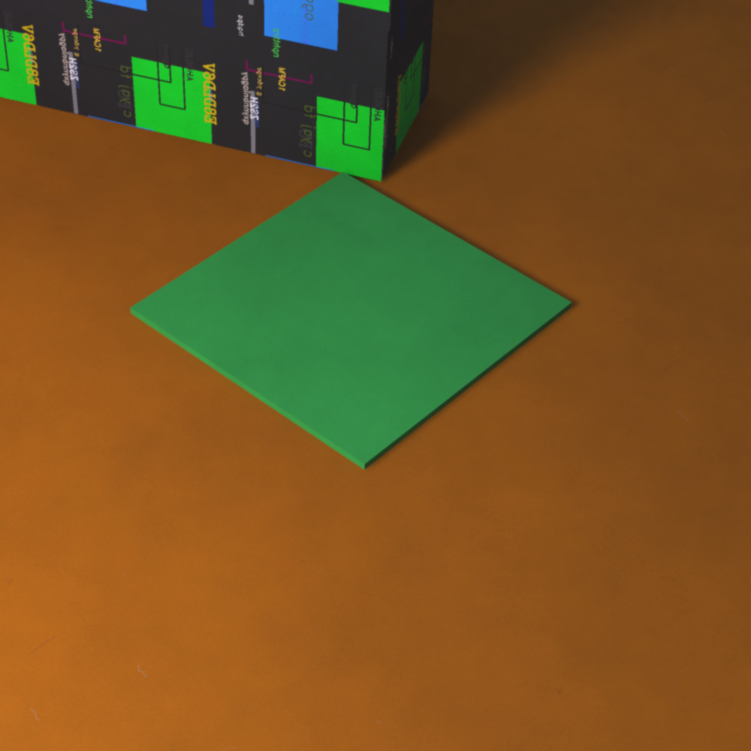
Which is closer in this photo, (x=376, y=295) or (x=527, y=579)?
(x=527, y=579)

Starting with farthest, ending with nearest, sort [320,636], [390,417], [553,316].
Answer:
[553,316]
[390,417]
[320,636]

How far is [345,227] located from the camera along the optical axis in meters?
0.643

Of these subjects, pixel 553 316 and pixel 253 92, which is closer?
pixel 553 316

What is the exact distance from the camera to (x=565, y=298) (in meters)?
0.619

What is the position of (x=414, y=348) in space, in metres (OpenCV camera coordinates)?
(0.013, -0.009, 0.597)

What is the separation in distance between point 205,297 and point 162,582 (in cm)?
12.3

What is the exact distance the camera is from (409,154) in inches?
26.78

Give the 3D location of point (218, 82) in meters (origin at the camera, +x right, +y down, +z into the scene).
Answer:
(-0.057, -0.107, 0.659)

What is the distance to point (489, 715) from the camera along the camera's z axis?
0.494 meters

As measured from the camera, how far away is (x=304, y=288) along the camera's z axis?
24.32 inches

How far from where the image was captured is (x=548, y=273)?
632 millimetres

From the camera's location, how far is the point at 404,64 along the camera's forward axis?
2.158 feet

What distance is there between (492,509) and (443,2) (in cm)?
28.8

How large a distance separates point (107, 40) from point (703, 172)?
226mm

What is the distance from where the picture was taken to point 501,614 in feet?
1.705

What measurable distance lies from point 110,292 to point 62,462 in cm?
8.1

